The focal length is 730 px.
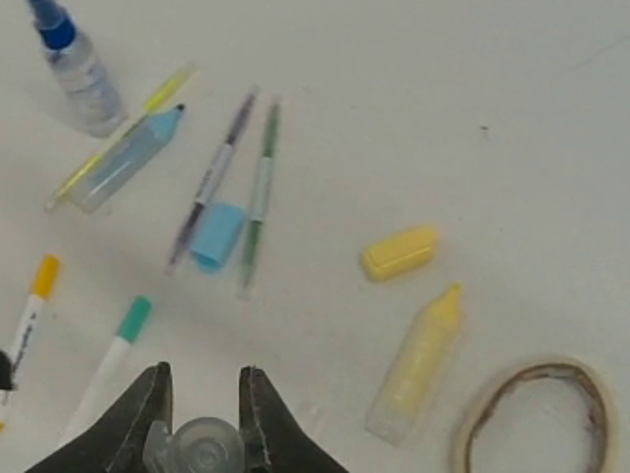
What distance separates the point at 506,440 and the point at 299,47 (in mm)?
310

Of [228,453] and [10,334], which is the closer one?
[228,453]

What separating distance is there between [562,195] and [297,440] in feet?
1.346

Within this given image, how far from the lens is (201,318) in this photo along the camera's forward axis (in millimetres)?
459

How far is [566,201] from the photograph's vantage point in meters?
0.475

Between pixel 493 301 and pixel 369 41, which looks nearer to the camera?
pixel 493 301

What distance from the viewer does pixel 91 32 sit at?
0.572 m

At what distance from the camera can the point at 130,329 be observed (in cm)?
45.1

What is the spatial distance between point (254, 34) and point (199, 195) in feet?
0.466

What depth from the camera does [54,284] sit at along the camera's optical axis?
47.7 cm

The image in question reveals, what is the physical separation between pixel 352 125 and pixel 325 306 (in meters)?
0.134

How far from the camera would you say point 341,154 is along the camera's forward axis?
50.4cm

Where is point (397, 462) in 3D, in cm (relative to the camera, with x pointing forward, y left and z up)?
(41.0, -4.7, -12.9)

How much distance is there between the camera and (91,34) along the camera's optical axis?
1.875 ft

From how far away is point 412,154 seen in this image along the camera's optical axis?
49.9 centimetres

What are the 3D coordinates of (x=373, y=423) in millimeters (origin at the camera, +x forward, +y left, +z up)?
(417, -33, -108)

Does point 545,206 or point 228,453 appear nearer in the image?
point 228,453

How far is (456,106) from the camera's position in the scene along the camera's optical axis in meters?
0.513

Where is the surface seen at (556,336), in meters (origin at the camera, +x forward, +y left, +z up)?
(0.437, -0.140, -0.059)

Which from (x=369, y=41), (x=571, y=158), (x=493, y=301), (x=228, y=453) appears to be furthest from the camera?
(x=369, y=41)

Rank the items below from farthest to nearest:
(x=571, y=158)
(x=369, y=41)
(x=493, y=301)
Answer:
(x=369, y=41) > (x=571, y=158) > (x=493, y=301)

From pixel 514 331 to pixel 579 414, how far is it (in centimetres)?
5.9

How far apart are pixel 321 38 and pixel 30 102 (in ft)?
0.739
